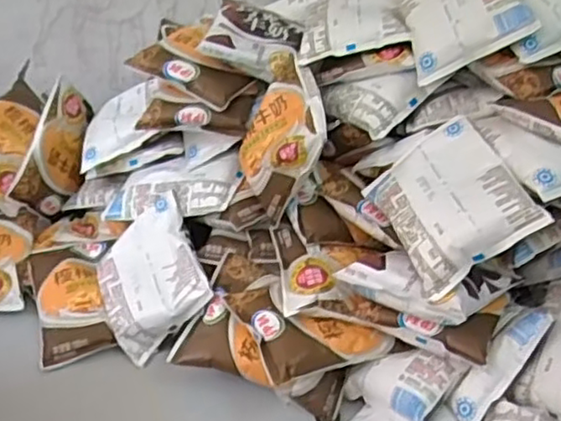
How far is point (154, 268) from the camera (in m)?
0.532
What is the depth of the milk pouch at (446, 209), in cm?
47.1
